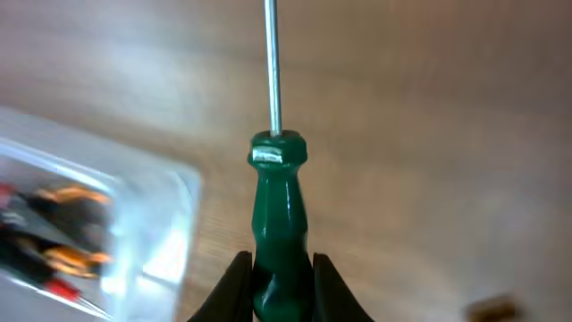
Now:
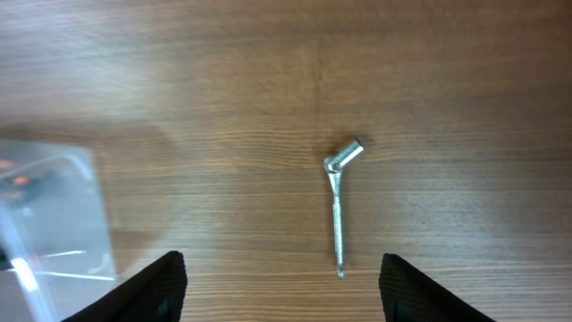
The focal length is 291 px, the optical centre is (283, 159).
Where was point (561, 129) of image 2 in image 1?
out of view
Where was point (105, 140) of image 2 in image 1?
[217, 213]
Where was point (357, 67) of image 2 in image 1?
[555, 232]
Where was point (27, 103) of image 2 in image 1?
[153, 148]
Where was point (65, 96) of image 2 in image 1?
[198, 154]
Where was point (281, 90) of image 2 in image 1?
[449, 227]
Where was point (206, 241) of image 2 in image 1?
out of view
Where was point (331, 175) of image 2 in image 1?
out of view
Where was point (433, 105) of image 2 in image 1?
out of view
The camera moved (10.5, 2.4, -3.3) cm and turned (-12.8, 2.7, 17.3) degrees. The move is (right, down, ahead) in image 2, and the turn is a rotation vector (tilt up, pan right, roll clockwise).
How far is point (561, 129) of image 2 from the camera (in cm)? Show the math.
In image 1: out of view, so can't triangulate
Depth by eye ≈ 23.0 cm
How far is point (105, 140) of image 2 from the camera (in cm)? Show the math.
In image 1: (217, 213)
Lens distortion: small
Corrected for the turn = (217, 213) rotated by (12.8, -2.7, -17.3) degrees = (214, 168)
Disparity in x = 214 − 105 = 109 px
Pixels from centre = 214 − 283 = -69 px
Depth = (focal length × move right − pixels from centre × move ahead) ÷ disparity = (291 × 10.5 − (-69) × (-3.3)) ÷ 109 = (3055.5 − 227.7) ÷ 109 = 2827.8 ÷ 109 = 25.9 cm
